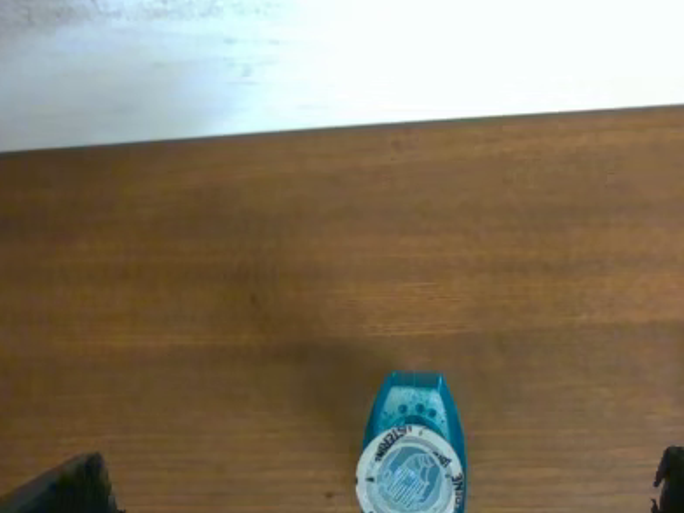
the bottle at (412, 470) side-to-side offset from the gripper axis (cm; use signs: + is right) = 0.6
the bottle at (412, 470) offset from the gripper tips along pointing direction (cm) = 5.2
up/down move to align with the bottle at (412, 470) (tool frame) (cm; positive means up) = -4.9
